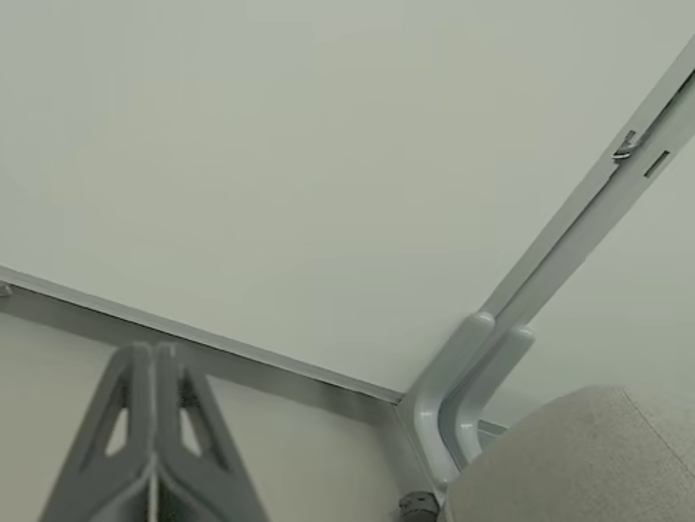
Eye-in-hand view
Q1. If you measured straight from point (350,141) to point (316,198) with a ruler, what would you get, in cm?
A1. 7.2

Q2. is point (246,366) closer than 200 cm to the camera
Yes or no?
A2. yes

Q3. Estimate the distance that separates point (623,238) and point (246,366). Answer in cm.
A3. 49.2

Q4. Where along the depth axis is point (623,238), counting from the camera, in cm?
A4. 97.3

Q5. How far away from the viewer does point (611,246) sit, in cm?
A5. 97.6

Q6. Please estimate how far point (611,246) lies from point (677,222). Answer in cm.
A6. 7.6

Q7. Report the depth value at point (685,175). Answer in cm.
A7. 94.6

